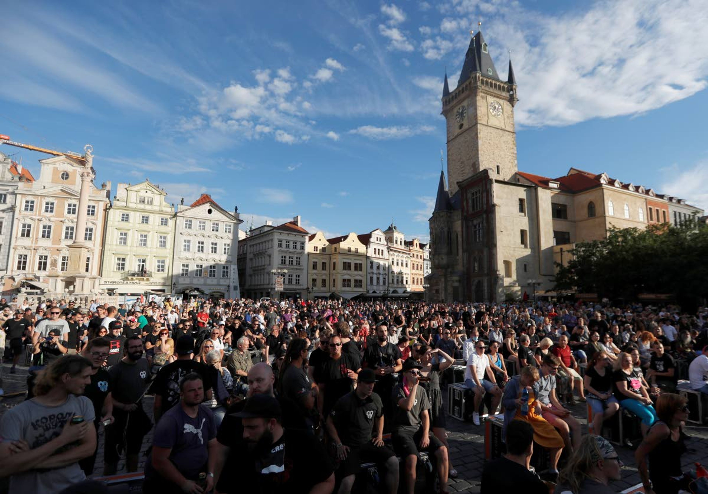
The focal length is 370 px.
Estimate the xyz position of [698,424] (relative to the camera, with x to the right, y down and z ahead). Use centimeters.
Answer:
(664, 342, 710)

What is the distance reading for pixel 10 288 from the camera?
30.9m

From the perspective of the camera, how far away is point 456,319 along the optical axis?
62.9ft

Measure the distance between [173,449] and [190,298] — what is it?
139ft

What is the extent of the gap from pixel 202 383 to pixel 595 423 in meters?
5.93

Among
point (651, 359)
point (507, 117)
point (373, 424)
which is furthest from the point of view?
point (507, 117)

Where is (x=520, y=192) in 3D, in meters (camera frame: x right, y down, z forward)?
(20.07, -6.58, 44.44)

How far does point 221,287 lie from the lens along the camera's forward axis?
45.2m

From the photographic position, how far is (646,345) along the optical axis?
9.20 m

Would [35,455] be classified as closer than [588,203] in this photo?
Yes

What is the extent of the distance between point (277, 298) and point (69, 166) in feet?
89.9

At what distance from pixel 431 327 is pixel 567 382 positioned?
5.91 meters

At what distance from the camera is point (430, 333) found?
42.8ft

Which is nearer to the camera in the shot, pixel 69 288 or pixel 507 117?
pixel 69 288

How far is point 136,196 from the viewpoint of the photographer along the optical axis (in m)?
41.5

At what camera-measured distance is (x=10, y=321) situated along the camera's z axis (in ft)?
34.1

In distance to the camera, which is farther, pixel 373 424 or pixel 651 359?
pixel 651 359

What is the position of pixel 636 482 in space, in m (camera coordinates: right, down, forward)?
(3.68, 3.07, 4.80)

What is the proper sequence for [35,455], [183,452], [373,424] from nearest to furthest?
[35,455] < [183,452] < [373,424]

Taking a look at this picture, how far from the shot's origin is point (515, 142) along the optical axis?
54250mm

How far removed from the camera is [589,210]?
4622 cm

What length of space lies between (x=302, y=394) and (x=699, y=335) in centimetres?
1324

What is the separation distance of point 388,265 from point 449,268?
16664 millimetres
